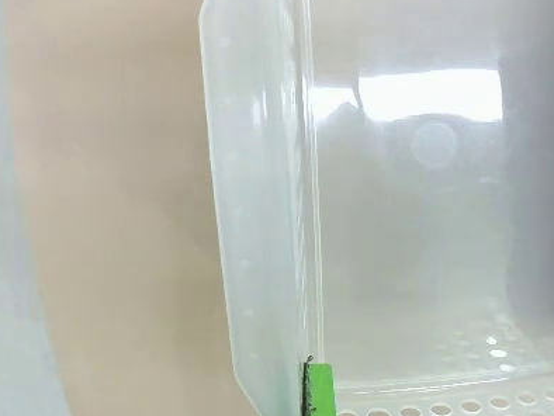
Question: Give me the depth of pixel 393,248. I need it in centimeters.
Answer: About 19.7 centimeters.

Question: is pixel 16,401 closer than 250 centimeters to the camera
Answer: Yes.

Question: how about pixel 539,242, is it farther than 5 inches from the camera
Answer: Yes.

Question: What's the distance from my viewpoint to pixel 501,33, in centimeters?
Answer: Around 17.3 centimeters.

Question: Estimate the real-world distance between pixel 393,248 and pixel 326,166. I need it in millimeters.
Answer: They're about 42 millimeters apart.

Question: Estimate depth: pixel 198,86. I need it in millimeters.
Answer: About 195 millimeters.

